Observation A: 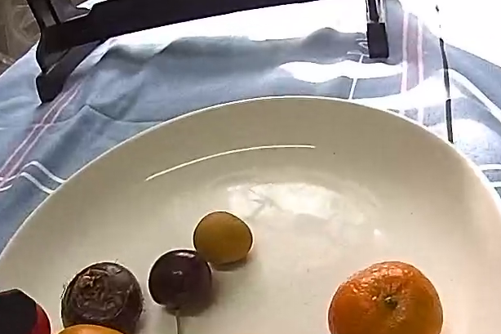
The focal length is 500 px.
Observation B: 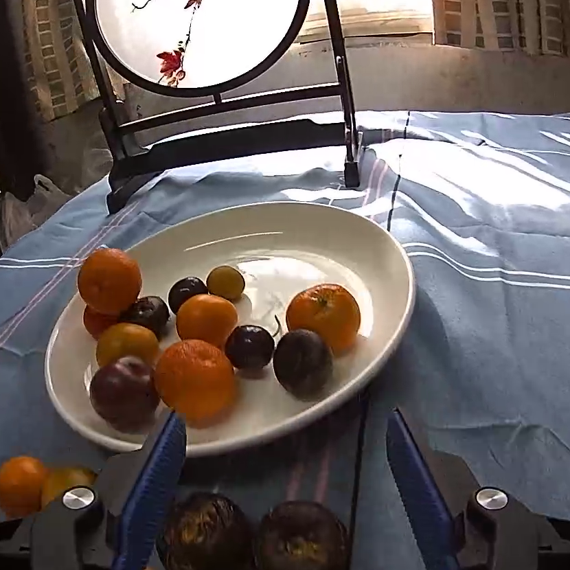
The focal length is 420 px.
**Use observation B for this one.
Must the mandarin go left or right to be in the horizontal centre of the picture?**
Right

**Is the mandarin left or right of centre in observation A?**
Right

